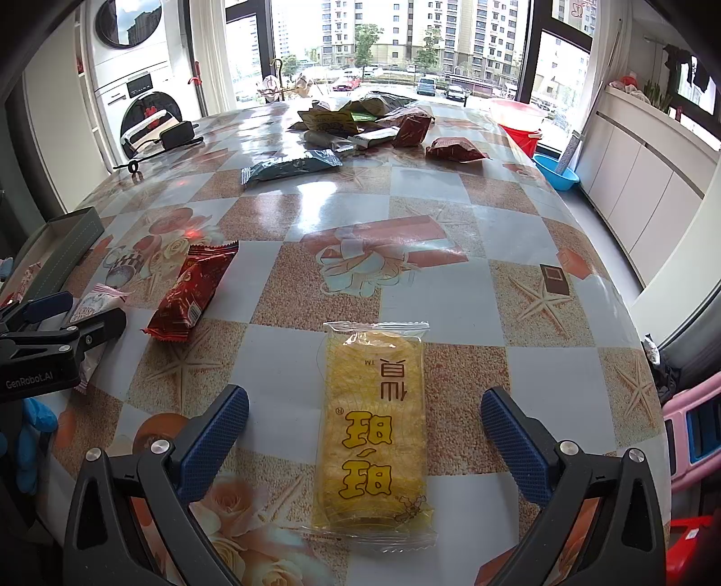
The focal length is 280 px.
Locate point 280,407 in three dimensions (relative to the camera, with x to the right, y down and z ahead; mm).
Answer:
(-35, 42, 110)

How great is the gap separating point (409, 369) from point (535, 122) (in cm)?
178.2

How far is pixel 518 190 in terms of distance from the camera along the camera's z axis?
0.721 ft

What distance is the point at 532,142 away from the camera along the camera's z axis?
1.189 m

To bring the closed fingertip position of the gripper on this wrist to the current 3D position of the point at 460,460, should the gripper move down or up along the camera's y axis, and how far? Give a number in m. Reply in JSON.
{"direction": "down", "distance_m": 0.024}

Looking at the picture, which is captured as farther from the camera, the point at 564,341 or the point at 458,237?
the point at 458,237

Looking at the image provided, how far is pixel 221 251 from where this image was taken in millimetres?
152

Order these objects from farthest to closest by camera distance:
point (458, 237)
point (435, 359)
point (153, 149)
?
point (153, 149) > point (458, 237) > point (435, 359)

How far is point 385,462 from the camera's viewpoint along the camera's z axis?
8.3 cm

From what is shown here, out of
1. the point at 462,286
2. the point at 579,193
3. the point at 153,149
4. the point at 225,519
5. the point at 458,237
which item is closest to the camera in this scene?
the point at 225,519

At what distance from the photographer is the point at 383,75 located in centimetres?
191.9

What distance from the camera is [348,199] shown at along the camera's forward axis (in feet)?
0.661

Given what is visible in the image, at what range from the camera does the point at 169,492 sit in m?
0.044

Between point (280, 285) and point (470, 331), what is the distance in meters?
0.105

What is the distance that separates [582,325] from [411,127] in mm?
263

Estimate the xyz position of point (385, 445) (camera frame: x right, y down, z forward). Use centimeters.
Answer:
(0.8, 4.7, 8.7)

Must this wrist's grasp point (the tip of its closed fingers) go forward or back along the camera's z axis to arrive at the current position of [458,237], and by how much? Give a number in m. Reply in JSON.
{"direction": "forward", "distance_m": 0.044}

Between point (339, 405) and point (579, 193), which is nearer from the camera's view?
point (339, 405)

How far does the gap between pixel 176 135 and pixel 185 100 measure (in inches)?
65.17

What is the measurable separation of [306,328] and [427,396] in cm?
6.5

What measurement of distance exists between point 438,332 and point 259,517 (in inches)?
4.55

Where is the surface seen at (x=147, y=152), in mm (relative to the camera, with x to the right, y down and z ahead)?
(-459, -332, 388)

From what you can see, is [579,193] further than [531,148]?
Yes

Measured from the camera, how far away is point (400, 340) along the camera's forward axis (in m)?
0.115

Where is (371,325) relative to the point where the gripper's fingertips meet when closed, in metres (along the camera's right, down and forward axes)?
(0.003, -0.029, 0.004)

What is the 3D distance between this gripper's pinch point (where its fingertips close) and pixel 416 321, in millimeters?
40

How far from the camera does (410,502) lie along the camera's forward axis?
2.92 inches
